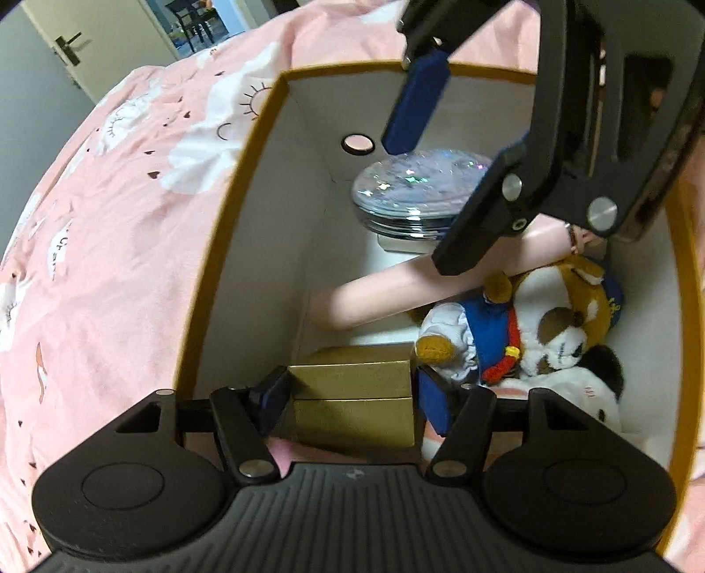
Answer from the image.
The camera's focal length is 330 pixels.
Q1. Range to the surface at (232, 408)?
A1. 0.084 m

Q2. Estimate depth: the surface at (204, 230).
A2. 0.198 m

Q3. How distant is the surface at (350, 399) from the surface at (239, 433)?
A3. 0.057 m

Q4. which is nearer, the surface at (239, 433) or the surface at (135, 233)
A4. The surface at (239, 433)

